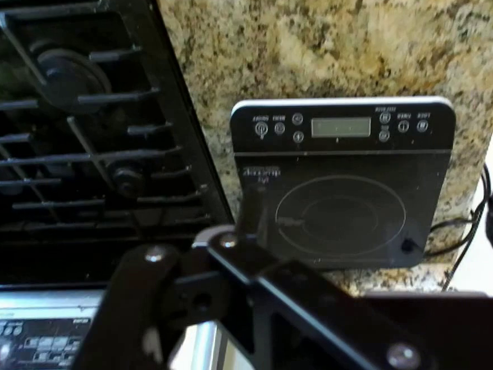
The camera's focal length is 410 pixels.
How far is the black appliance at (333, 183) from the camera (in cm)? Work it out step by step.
Actual size ~ 28.4 cm
Edges: (242, 185), (443, 181)
Apparent size = sqrt((443 - 242)**2 + (185 - 181)**2) = 201 px
Distance from the camera = focal length * actual size / apparent size = 410 * 28.4 / 201 = 57.9 cm
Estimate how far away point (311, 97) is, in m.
0.562
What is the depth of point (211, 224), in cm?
74.3
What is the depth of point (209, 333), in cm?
66.0
